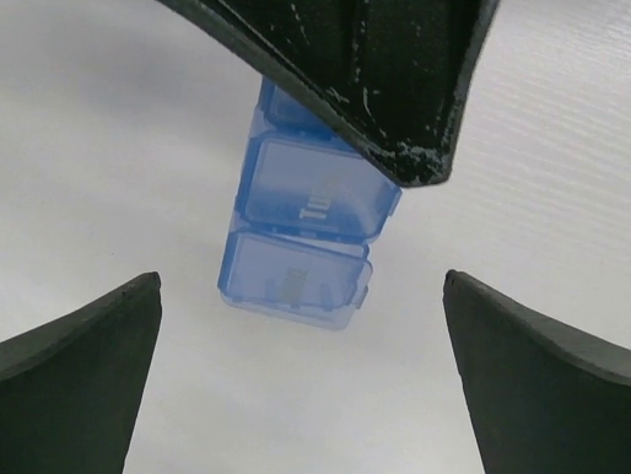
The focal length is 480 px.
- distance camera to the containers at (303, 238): 12.5 cm.
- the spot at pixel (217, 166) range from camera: 31.7 cm.
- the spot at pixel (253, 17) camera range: 8.1 cm.
